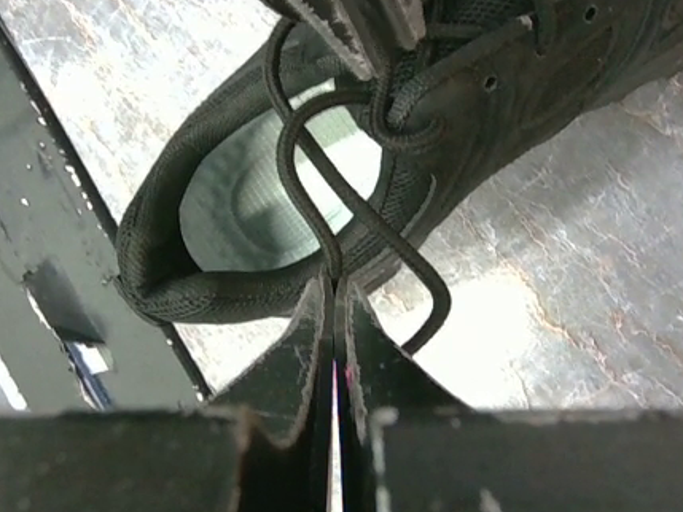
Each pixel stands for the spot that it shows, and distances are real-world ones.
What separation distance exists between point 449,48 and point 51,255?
277mm

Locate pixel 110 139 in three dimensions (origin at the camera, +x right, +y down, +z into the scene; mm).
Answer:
(-120, -61, 320)

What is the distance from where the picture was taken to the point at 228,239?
0.772 feet

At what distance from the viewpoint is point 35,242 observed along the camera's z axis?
13.76 inches

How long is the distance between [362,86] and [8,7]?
275 mm

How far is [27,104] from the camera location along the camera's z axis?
33.6 cm

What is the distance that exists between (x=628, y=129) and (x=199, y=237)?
0.540ft

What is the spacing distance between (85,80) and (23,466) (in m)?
0.325

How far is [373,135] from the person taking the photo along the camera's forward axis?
14.6 centimetres

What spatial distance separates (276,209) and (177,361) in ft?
0.449

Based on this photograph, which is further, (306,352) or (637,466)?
(306,352)

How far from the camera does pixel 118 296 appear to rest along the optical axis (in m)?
0.336

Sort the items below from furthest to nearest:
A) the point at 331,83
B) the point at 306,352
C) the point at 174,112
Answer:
the point at 174,112 → the point at 331,83 → the point at 306,352

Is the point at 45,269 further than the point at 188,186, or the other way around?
the point at 45,269

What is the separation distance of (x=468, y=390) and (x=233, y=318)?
0.416 ft

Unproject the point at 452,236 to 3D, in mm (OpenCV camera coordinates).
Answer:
(47, -9, 261)

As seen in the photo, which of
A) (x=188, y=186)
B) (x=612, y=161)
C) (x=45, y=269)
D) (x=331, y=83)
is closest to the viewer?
(x=331, y=83)

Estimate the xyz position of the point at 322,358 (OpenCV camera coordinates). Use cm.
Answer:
(-0.3, 1.6, 10.0)

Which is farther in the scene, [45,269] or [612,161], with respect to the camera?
[45,269]

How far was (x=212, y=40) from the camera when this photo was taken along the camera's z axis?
28.7cm

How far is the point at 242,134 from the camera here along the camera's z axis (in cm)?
20.5

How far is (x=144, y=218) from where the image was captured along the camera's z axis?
0.590 feet

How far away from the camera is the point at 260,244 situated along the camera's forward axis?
234 millimetres
